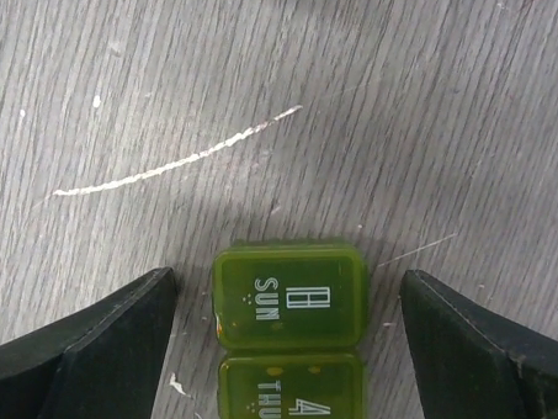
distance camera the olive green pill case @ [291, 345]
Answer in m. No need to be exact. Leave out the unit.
0.13
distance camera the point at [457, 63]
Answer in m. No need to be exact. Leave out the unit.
0.14
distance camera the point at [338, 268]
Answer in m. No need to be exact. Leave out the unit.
0.13
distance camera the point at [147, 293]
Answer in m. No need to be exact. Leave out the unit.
0.12
